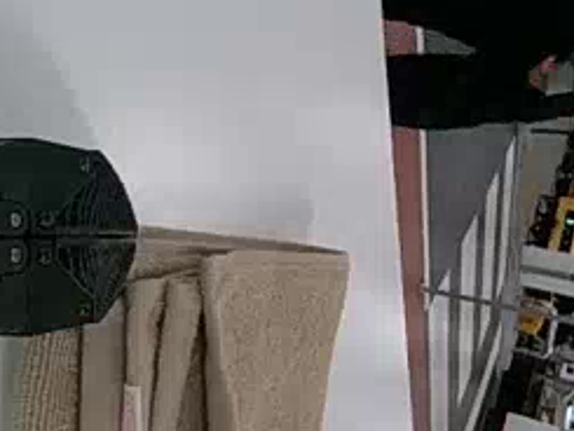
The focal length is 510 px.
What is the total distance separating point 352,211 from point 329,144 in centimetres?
8.0

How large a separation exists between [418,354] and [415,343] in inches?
6.27

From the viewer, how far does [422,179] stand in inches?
131.60

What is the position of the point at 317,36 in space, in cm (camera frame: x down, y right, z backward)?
(-12.6, 2.2, -36.2)

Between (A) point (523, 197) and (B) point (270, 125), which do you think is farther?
(A) point (523, 197)

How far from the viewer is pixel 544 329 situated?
8322 millimetres

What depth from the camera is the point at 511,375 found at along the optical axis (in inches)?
346.32

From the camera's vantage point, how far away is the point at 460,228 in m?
4.494

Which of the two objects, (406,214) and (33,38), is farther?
(406,214)

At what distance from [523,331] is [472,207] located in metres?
4.906

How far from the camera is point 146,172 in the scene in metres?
0.257

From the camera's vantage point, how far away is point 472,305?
5.462 m

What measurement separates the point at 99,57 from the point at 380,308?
0.411 meters

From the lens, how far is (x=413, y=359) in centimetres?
374.1

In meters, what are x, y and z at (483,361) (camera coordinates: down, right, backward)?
(1.971, 2.653, -6.644)

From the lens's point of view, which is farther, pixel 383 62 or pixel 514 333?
pixel 514 333

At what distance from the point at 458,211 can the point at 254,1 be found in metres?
4.262

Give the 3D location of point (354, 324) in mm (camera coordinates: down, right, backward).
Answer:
(109, 68, -502)

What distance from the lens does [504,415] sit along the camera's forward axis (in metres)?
7.905

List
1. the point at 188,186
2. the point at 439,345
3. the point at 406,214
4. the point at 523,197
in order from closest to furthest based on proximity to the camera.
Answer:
the point at 188,186
the point at 406,214
the point at 439,345
the point at 523,197

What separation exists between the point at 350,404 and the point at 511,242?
7.360 metres

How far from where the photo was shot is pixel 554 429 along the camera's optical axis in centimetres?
736.3

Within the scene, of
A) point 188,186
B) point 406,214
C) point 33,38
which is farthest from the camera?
point 406,214
